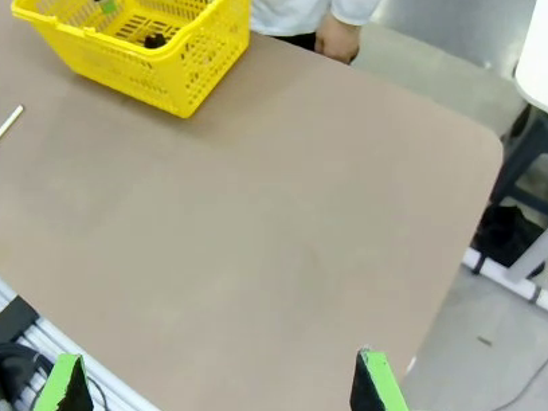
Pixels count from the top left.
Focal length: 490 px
1. the depth at the table at pixel (230,246) (inches)? Number only.
25.8
2. I'd like the distance from the camera to pixel (133,345). Measure in inches. Number only.
23.6
3. Distance to pixel (504,137) exceeds distance to pixel (203,297) by how much (inches)? Number only.
44.8
4. How far into the scene is pixel (234,204), counting from the camera (inches)? Number only.
26.9
5. Estimate how far from the lens pixel (246,300) is. Measure in inches. Number only.
24.4
